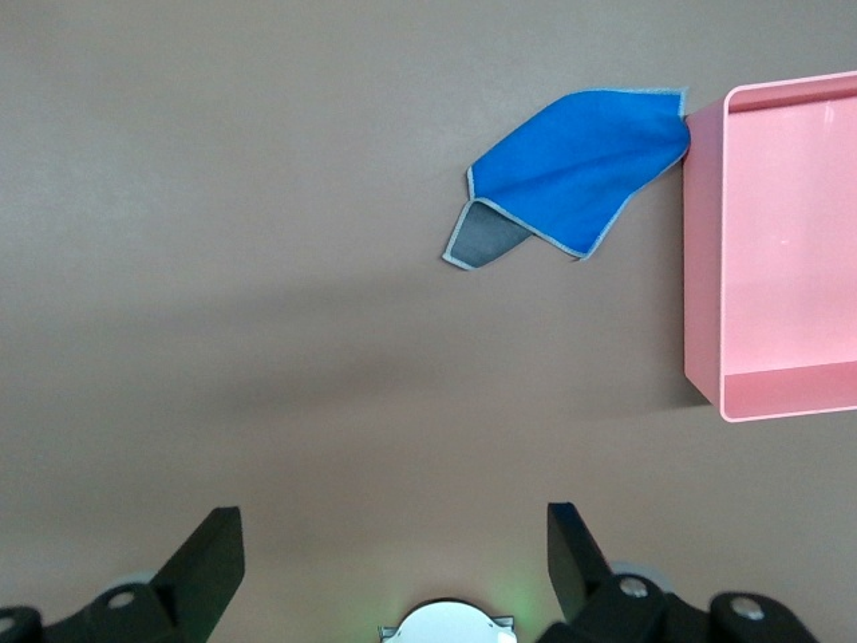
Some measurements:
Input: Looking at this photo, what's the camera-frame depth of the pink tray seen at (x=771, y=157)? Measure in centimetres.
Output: Approximately 55.4 cm
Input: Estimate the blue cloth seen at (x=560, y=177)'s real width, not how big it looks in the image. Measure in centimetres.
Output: Approximately 14.9 cm
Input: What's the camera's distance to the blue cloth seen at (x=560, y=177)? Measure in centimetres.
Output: Approximately 55.6 cm
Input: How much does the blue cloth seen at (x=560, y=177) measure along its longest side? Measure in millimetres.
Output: Approximately 262 mm
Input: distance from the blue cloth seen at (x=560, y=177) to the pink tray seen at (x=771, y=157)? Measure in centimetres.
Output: Approximately 23.0 cm
